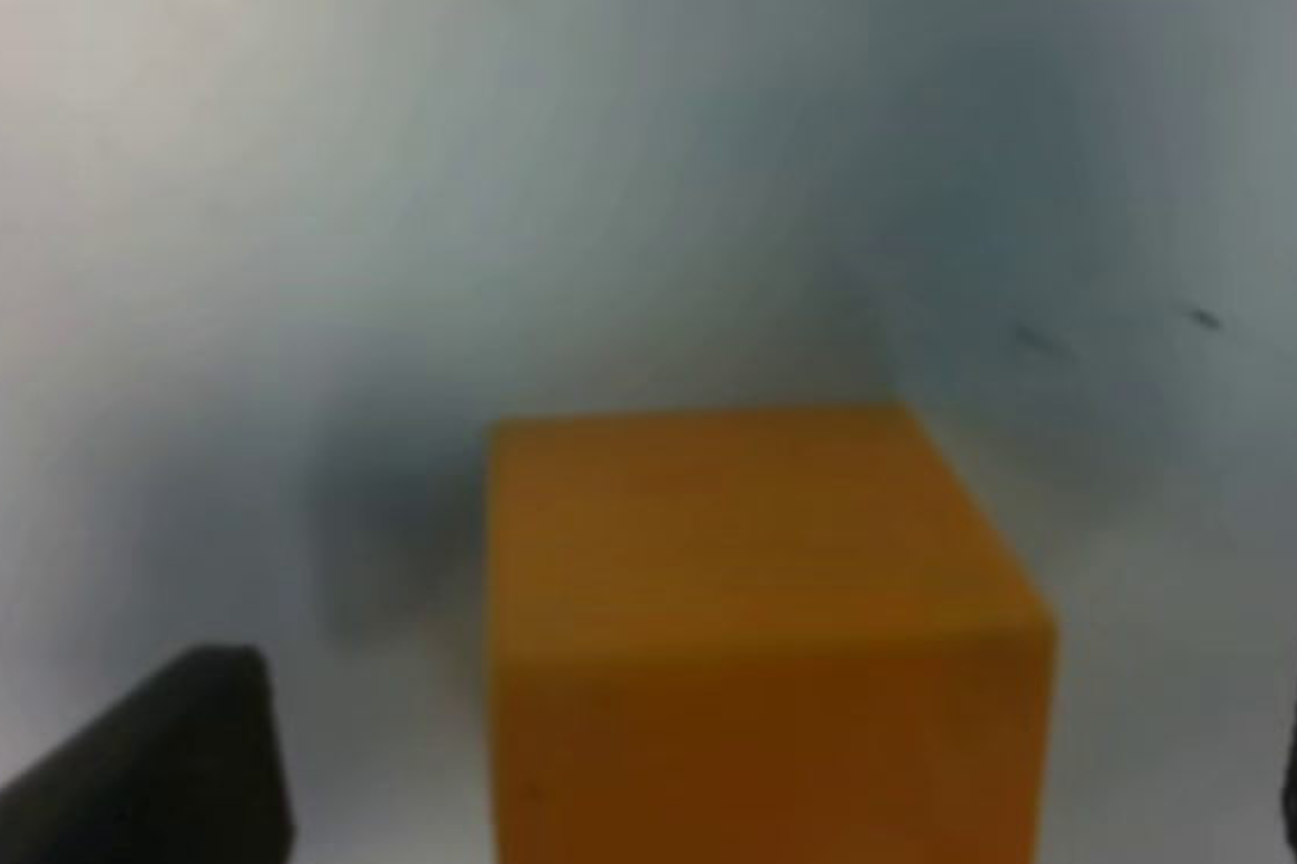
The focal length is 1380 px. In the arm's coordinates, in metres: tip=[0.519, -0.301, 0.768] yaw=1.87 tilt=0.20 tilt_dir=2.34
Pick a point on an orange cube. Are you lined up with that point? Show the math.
Orange cube: at (765, 648)
Spot straight below the gripper: (770, 710)
Offset right in the picture ~ -0.005 m
Offset up in the picture ~ 0.018 m
Picture right, in the arm's axes = (cos(yaw), sin(yaw)) = (cos(1.87), sin(1.87)) = (-0.295, 0.956)
Picture up, in the arm's axes = (-sin(yaw), cos(yaw)) = (-0.956, -0.295)
Move = offset right * picture right + offset up * picture up = -0.005 * (-0.295, 0.956) + 0.018 * (-0.956, -0.295) = (-0.016, -0.010) m
Goal = tip + move = (0.519, -0.301) + (-0.016, -0.010) = (0.503, -0.311) m
Length of the move = sqrt((-0.016)**2 + (-0.010)**2) = 0.019 m
Lined up (within 0.02 m)? 0.019 < 0.02, so yes
